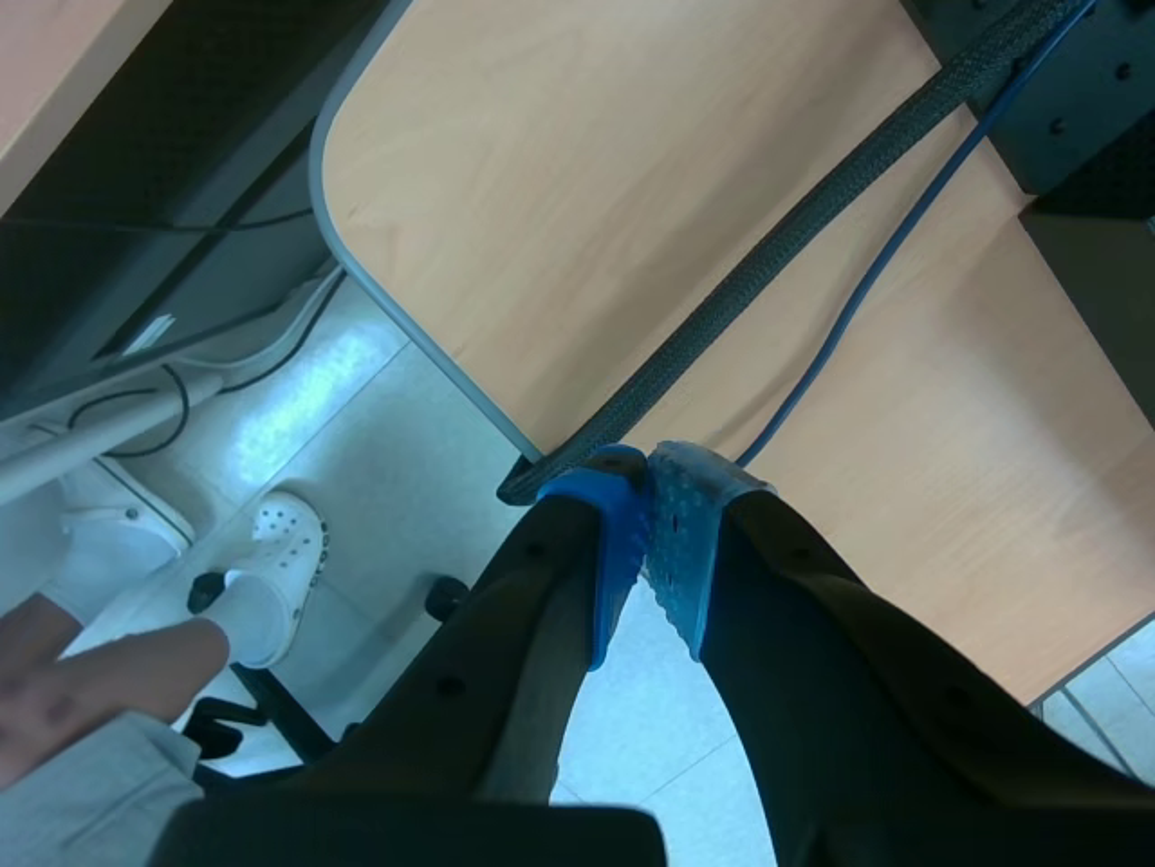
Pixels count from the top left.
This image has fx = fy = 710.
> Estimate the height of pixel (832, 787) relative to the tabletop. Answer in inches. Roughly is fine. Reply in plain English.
Its height is 10 inches.
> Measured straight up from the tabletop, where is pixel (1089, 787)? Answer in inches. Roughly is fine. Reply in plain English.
Its height is 11 inches.
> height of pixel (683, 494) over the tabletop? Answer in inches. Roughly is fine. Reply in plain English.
Its height is 8 inches.
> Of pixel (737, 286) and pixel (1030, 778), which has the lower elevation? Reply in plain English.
It's pixel (737, 286).
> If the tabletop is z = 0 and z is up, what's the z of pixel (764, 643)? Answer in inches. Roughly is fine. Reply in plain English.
It's 10 inches up.
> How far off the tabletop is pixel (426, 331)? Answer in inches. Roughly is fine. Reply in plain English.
It's 0 inches up.
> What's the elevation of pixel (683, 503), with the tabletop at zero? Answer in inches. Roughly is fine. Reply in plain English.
Its height is 8 inches.
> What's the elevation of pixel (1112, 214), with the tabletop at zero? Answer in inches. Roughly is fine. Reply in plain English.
Its height is 2 inches.
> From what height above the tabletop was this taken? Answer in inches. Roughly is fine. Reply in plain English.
The camera is at 13 inches.
